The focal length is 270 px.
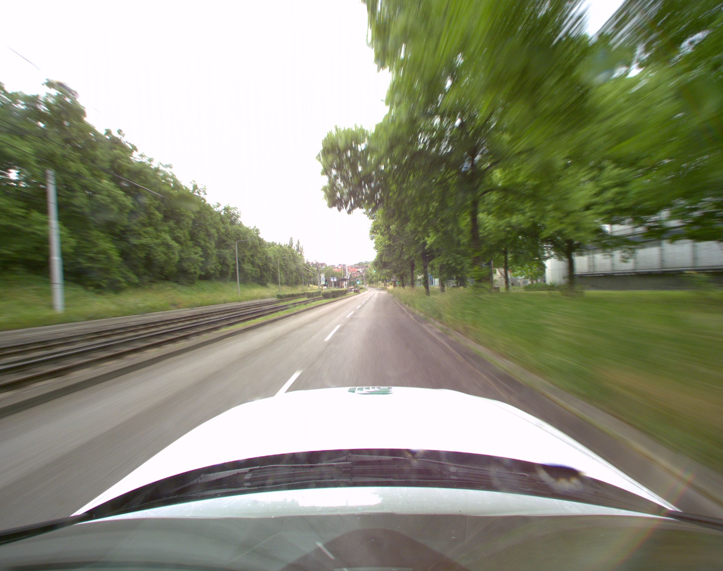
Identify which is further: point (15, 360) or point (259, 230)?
point (259, 230)

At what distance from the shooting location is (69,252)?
2088 cm

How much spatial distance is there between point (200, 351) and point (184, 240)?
39.6 metres

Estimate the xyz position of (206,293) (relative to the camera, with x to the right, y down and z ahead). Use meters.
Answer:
(-24.64, 1.45, 41.63)

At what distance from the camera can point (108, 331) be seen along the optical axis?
12.3 metres

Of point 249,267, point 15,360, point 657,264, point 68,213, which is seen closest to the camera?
point 15,360

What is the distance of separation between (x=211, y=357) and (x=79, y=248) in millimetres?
28208

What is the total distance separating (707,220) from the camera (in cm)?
1390

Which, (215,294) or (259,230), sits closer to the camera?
(215,294)

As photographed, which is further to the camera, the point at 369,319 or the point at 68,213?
the point at 68,213

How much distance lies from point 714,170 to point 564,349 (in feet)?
10.1

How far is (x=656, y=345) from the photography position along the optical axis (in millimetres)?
3124

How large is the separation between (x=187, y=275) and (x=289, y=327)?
35.6 m

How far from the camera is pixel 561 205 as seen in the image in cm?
828

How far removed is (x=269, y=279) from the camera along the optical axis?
76328 mm

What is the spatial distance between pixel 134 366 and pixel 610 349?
24.9 feet

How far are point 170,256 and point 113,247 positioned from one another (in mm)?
6334

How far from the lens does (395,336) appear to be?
8.24m

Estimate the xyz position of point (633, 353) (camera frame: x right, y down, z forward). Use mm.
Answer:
(3096, 799, 3136)

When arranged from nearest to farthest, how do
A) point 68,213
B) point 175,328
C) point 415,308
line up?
1. point 175,328
2. point 415,308
3. point 68,213

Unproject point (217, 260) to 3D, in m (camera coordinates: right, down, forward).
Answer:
(-28.53, -4.42, 51.68)

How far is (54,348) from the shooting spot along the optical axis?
8.71m

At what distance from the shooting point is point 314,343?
25.0 ft
